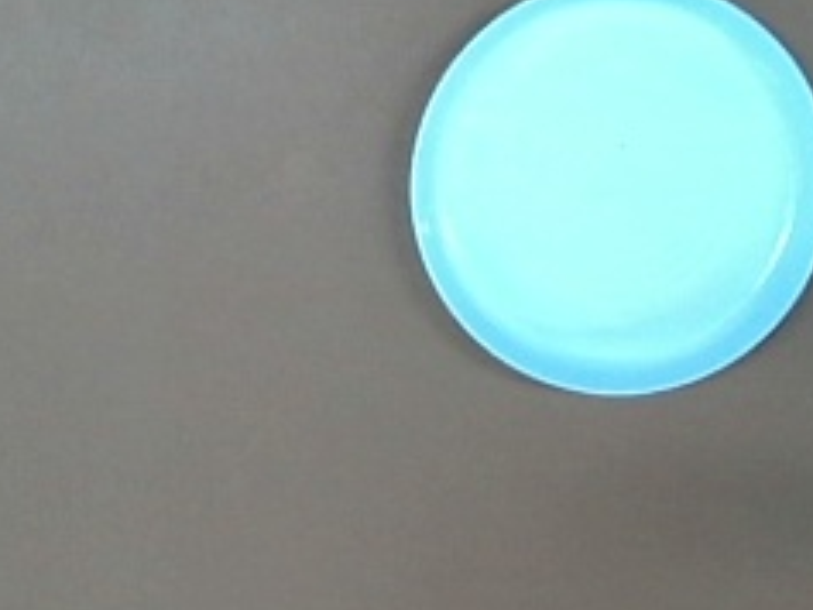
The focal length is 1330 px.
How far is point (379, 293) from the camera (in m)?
0.622
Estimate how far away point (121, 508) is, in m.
0.645
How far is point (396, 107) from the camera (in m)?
0.609
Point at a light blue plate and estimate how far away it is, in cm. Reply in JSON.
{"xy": [622, 152], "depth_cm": 59.9}
